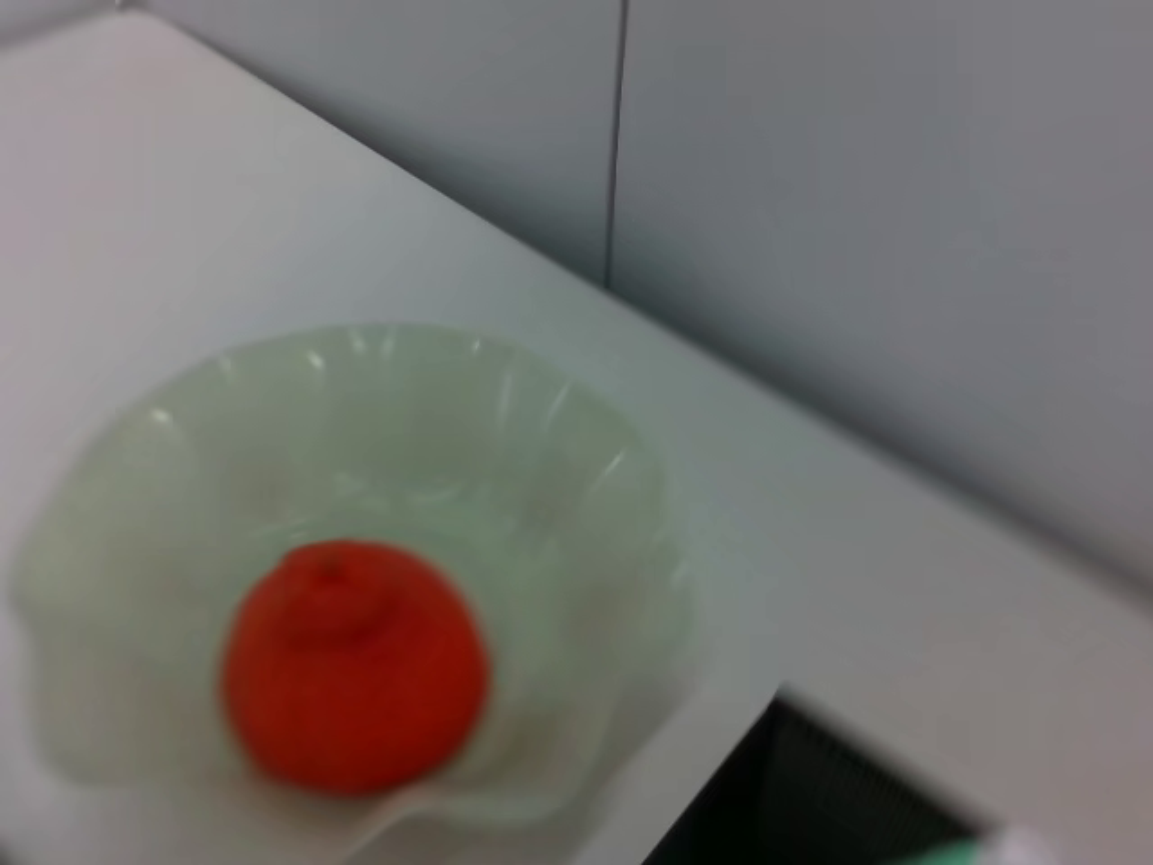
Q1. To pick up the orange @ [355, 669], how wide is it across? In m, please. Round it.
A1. Approx. 0.08 m.

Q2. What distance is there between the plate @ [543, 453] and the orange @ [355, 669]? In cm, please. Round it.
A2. Approx. 12 cm.

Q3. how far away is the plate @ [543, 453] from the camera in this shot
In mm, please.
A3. Approx. 422 mm.

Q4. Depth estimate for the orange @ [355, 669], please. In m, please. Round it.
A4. Approx. 0.33 m.

